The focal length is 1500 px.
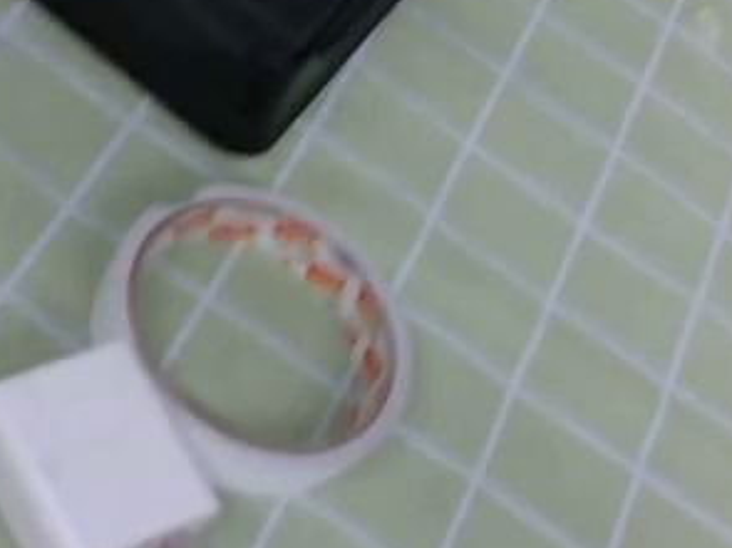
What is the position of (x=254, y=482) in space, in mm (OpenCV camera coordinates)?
(-31, 58, 417)

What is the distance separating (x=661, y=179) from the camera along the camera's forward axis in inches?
22.86

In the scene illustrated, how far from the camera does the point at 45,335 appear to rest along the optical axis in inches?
16.36

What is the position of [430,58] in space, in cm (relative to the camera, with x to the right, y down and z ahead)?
(2.3, -7.8, 55.3)

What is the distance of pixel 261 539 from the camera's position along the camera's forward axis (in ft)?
1.366

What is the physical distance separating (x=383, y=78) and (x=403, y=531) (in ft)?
0.567

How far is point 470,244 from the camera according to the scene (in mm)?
515

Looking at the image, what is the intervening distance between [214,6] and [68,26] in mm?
49

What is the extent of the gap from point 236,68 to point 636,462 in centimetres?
18.2

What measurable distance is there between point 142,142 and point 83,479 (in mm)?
138

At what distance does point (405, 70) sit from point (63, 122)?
0.457 ft

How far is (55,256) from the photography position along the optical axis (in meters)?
0.431

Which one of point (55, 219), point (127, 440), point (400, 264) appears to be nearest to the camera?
point (127, 440)

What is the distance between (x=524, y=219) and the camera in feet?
1.755

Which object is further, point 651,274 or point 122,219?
point 651,274

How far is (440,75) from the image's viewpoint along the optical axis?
1.809 feet

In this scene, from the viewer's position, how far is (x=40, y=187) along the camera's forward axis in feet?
1.446

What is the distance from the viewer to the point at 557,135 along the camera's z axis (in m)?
0.566

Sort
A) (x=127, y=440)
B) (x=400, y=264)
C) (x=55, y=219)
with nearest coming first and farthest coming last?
1. (x=127, y=440)
2. (x=55, y=219)
3. (x=400, y=264)

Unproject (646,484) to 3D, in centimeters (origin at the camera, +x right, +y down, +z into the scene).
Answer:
(9.0, 6.9, 49.8)

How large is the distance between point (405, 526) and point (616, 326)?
127 millimetres

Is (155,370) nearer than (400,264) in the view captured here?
Yes

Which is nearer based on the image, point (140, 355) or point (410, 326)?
point (140, 355)
